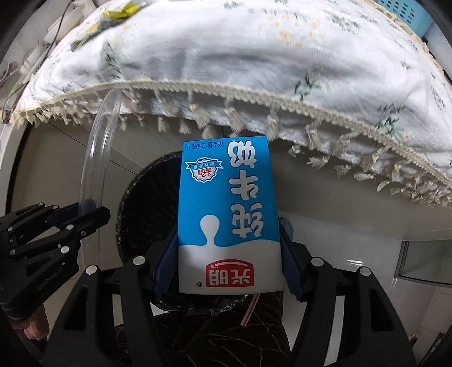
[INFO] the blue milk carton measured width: 6.2 cm
